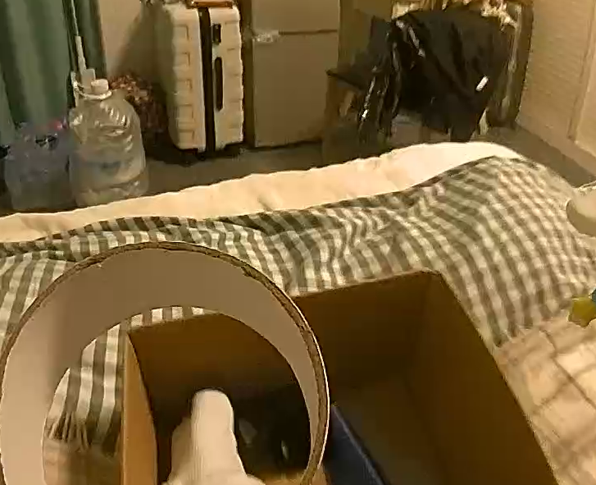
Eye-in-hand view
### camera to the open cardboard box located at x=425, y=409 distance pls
363 millimetres

